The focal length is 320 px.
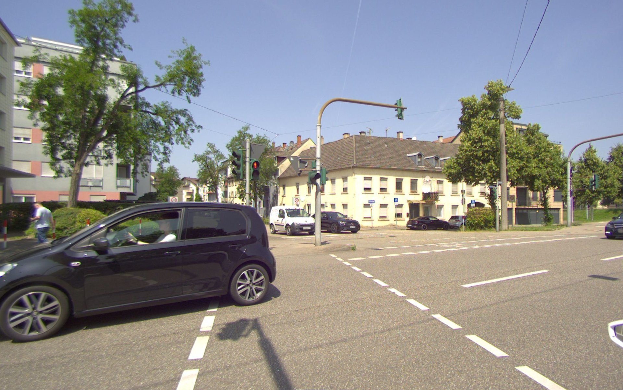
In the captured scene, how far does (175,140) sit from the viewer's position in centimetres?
2337

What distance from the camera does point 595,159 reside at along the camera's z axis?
3237 centimetres

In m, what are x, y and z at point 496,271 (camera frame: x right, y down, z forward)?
(4.16, 1.61, 7.28)

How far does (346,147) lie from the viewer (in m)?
39.2

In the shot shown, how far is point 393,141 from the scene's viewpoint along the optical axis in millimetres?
42227

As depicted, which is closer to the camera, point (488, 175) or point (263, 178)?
point (488, 175)

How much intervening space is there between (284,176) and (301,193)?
6375 mm

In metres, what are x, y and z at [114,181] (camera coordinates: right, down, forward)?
(-25.54, -1.92, 40.92)

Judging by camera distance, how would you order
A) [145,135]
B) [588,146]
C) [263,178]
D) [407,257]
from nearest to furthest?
[407,257], [145,135], [588,146], [263,178]

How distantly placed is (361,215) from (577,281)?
28565 mm

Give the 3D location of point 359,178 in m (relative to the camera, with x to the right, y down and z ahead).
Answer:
(4.90, -1.99, 34.54)

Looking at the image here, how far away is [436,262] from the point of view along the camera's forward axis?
27.2ft

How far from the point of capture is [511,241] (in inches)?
521

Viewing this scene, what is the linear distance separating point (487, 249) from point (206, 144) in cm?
6875

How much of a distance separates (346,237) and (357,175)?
19.0 metres

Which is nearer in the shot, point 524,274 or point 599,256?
point 524,274

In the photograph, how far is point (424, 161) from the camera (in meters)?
39.3

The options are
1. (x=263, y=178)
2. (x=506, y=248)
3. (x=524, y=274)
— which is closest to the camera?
(x=524, y=274)

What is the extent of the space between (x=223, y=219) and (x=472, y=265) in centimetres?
633

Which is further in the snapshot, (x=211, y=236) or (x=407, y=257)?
(x=407, y=257)

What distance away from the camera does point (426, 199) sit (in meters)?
38.1

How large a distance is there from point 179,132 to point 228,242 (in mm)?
20887

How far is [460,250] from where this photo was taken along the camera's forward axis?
10582 millimetres
